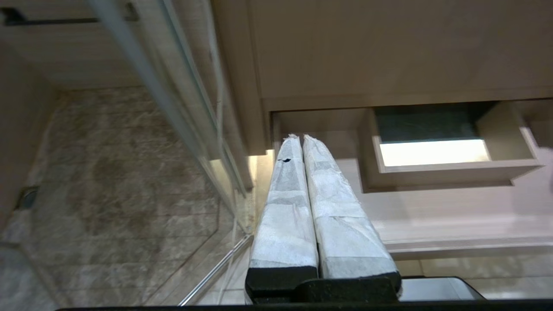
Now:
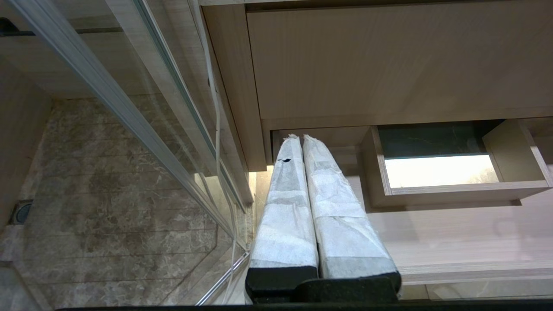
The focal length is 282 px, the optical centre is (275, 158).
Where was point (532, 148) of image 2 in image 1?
[521, 129]
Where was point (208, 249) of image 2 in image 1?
[210, 233]
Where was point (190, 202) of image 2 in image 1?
[192, 188]
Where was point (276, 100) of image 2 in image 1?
[275, 79]
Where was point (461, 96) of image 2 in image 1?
[451, 75]
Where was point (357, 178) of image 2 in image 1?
[354, 160]
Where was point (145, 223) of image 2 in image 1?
[148, 207]
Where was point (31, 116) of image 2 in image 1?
[37, 105]
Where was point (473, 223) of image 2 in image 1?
[466, 203]
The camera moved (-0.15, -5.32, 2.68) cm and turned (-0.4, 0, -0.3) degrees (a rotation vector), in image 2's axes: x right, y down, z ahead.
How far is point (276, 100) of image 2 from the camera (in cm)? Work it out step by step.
Match in image 1: (275, 79)
Lens distortion: small
Corrected for the turn = (275, 79) rotated by (0.4, 0, 0.3) degrees = (275, 77)
Disparity in y = 77 - 100 = -23 px
Pixels from centre = 77 - 158 = -81 px
Depth = (focal length × move down - pixels from centre × move ahead) / disparity = (282 × (-5.32) - (-81) × 2.68) / (-23) = (-1500.24 - (-217.08)) / (-23) = -1283.16 / (-23) = 55.8 cm
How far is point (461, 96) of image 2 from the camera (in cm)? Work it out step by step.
Match in image 1: (451, 75)
Lens distortion: small
Corrected for the turn = (451, 75) rotated by (0.4, 0, 0.3) degrees = (452, 74)
Disparity in y = 74 - 96 = -22 px
Pixels from centre = 74 - 158 = -84 px
Depth = (focal length × move down - pixels from centre × move ahead) / disparity = (282 × (-5.32) - (-84) × 2.68) / (-22) = (-1500.24 - (-225.12)) / (-22) = -1275.12 / (-22) = 58.0 cm
